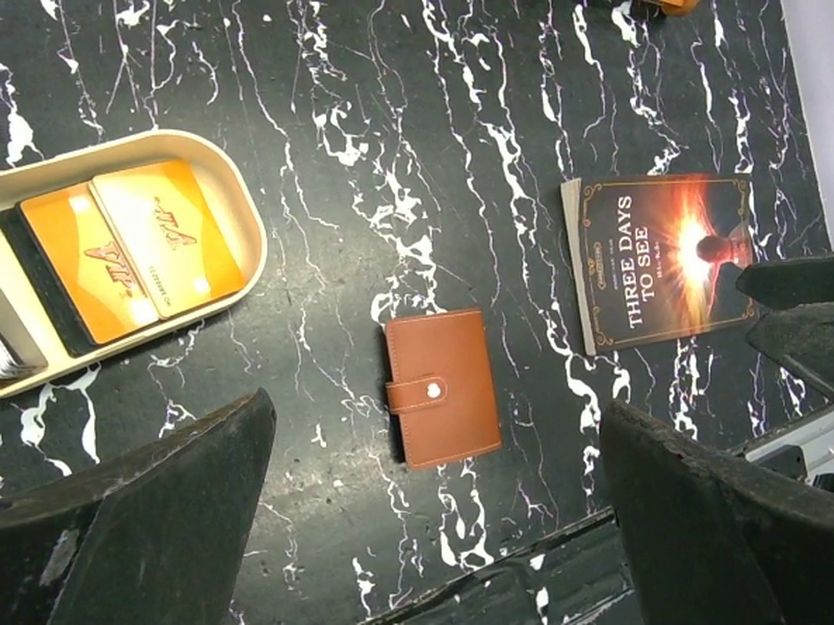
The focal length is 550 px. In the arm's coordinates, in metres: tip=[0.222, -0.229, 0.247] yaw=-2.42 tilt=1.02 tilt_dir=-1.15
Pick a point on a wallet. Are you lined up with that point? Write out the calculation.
Wallet: pixel (442, 400)
Where the gripper would land, going straight down: (284, 397)
Error right in the image ≈ 0.104 m
Error up in the image ≈ -0.002 m
Image right, in the arm's axes = (cos(yaw), sin(yaw)) = (cos(-2.42), sin(-2.42)) = (-0.751, -0.661)
Image up, in the arm's axes = (-sin(yaw), cos(yaw)) = (0.661, -0.751)
Move = error right · image right + error up · image up = 0.104 · (-0.751, -0.661) + (-0.002) · (0.661, -0.751) = (-0.079, -0.067) m
Target = tip + move = (0.222, -0.229) + (-0.079, -0.067) = (0.143, -0.296) m
Length of the move = √((-0.079)² + (-0.067)²) = 0.104 m
Lined up (within 0.02 m)? 0.104 ≥ 0.02, so no
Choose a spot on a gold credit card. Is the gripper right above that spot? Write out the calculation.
Gold credit card: pixel (158, 211)
Where the gripper would land, going straight down: (284, 397)
Error right in the image ≈ -0.078 m
Error up in the image ≈ 0.108 m
Image right, in the arm's axes = (cos(yaw), sin(yaw)) = (cos(-2.42), sin(-2.42)) = (-0.751, -0.661)
Image up, in the arm's axes = (-sin(yaw), cos(yaw)) = (0.661, -0.751)
Move = error right · image right + error up · image up = -0.078 · (-0.751, -0.661) + 0.108 · (0.661, -0.751) = (0.130, -0.030) m
Target = tip + move = (0.222, -0.229) + (0.130, -0.030) = (0.352, -0.259) m
Length of the move = √(0.130² + (-0.030)²) = 0.133 m
Lined up (within 0.02 m)? 0.133 ≥ 0.02, so no
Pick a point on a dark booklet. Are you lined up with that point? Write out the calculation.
Dark booklet: pixel (661, 245)
Where the gripper would land, going straight down: (284, 397)
Error right in the image ≈ 0.319 m
Error up in the image ≈ 0.132 m
Image right, in the arm's axes = (cos(yaw), sin(yaw)) = (cos(-2.42), sin(-2.42)) = (-0.751, -0.661)
Image up, in the arm's axes = (-sin(yaw), cos(yaw)) = (0.661, -0.751)
Move = error right · image right + error up · image up = 0.319 · (-0.751, -0.661) + 0.132 · (0.661, -0.751) = (-0.152, -0.310) m
Target = tip + move = (0.222, -0.229) + (-0.152, -0.310) = (0.070, -0.539) m
Length of the move = √((-0.152)² + (-0.310)²) = 0.345 m
Lined up (within 0.02 m)? 0.345 ≥ 0.02, so no
